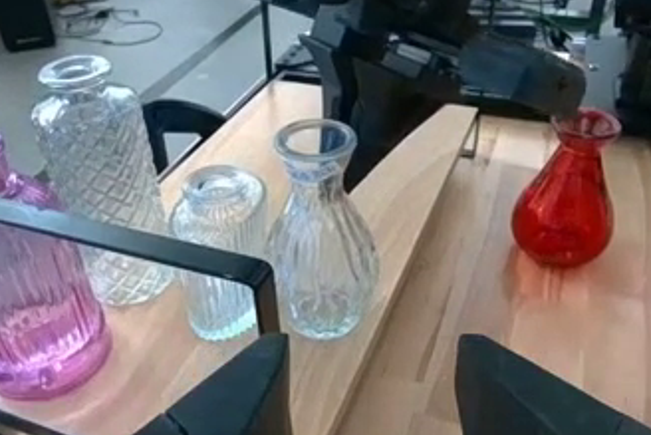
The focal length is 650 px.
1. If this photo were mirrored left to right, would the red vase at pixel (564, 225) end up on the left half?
yes
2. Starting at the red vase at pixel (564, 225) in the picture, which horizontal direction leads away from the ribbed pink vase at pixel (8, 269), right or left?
right
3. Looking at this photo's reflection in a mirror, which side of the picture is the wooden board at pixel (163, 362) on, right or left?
right
